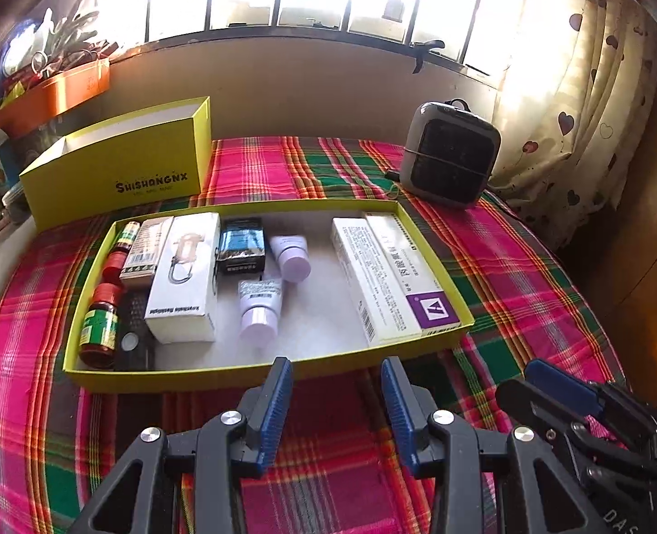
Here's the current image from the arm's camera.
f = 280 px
Depth of the point at [504, 97] from the viewer? Use a full sentence. Answer: In camera coordinates, the point at [504, 97] has a depth of 438 millimeters.
Check whether the distance from the camera to the point at [220, 393] exceeds 200 millimeters. Answer: No.
Quick one: depth of the point at [531, 369]? Use a full sentence. Answer: Measured from the camera, the point at [531, 369] is 128 millimeters away.
Which is at a greater distance from the camera, the point at [366, 115] or the point at [561, 327]? Use a full sentence. Answer: Of the two, the point at [366, 115] and the point at [561, 327], the farther is the point at [366, 115].
Distance from camera to the point at [433, 224]: does it exceed 500 millimeters? Answer: No.
What's the depth to the point at [385, 139]? Use a full sentence. Answer: Looking through the camera, the point at [385, 139] is about 581 millimeters away.
